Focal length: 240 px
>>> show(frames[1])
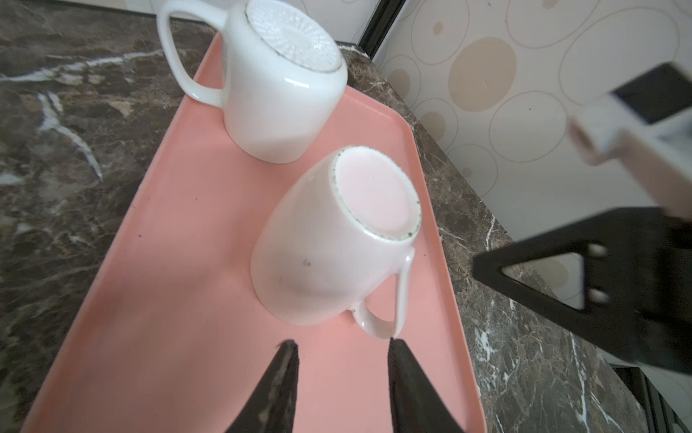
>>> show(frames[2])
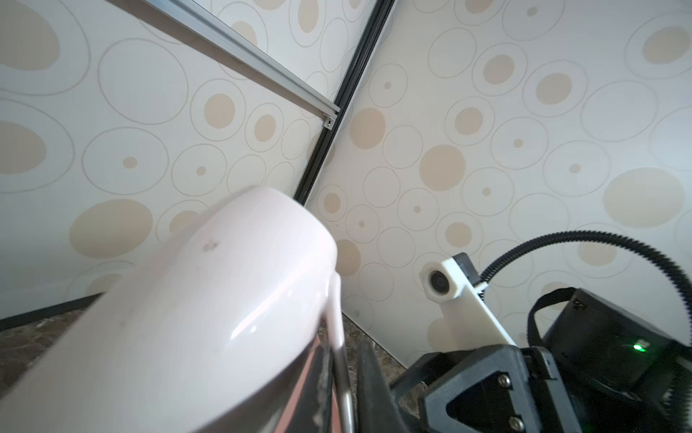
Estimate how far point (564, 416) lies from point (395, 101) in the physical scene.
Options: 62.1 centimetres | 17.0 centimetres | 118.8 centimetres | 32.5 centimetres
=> 62.1 centimetres
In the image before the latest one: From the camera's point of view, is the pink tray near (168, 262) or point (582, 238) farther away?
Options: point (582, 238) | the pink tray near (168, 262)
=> the pink tray near (168, 262)
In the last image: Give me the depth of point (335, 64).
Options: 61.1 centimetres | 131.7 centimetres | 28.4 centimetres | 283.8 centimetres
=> 61.1 centimetres
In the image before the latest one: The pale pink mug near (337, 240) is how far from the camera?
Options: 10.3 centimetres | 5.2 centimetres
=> 10.3 centimetres
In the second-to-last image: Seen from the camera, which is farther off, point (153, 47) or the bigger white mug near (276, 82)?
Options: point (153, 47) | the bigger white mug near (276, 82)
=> point (153, 47)
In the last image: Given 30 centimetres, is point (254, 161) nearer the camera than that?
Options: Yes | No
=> No
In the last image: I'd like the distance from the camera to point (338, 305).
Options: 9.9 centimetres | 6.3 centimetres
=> 9.9 centimetres
